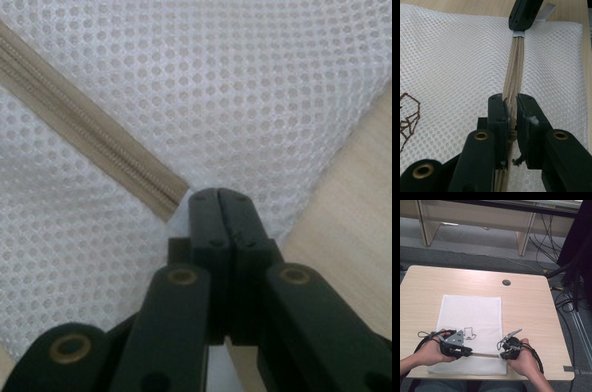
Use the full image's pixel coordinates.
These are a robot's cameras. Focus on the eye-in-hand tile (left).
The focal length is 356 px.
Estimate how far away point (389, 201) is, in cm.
11.1
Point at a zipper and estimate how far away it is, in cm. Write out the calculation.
Pixel: (59, 107)
Edges: (37, 113), (66, 80)
Apparent size = sqrt((66 - 37)^2 + (113 - 80)^2) = 44 px
True size ≈ 1.5 cm
Depth = focal length * true size / apparent size = 356 * 1.5 / 44 = 12.1 cm
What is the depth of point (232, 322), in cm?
7.3
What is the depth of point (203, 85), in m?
0.12
